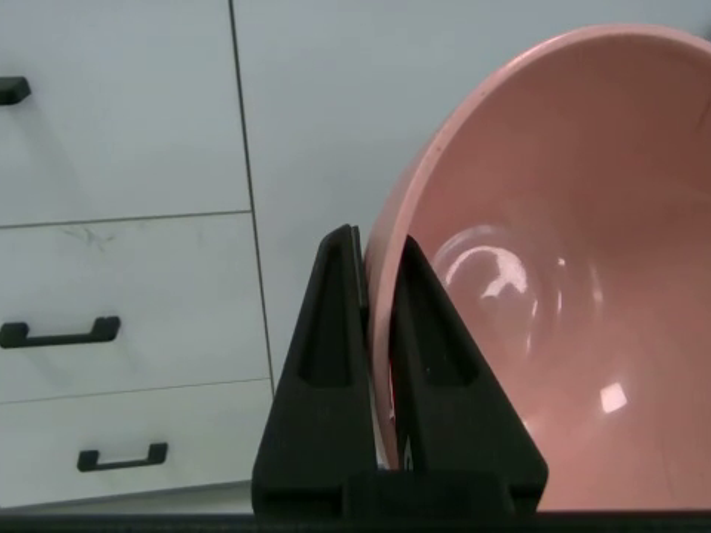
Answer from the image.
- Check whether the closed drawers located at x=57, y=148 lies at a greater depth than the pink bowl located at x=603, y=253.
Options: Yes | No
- Yes
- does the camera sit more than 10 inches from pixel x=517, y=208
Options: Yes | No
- No
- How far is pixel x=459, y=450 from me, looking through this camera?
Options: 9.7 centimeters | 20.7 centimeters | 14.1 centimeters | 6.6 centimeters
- 6.6 centimeters
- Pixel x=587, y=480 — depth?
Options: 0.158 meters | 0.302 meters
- 0.158 meters
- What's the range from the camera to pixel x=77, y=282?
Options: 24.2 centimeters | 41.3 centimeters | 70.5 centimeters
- 41.3 centimeters
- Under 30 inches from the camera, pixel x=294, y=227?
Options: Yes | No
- Yes
